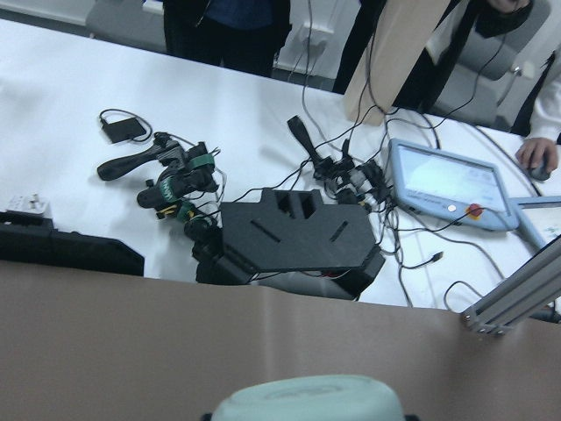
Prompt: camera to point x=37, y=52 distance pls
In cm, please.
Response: ~96 cm

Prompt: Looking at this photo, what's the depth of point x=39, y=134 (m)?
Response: ~0.81 m

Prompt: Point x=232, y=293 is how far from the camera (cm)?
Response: ~63 cm

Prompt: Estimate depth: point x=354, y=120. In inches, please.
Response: ~45 in

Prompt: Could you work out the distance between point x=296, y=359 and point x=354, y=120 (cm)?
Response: ~75 cm

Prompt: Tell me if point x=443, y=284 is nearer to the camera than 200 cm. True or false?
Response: true

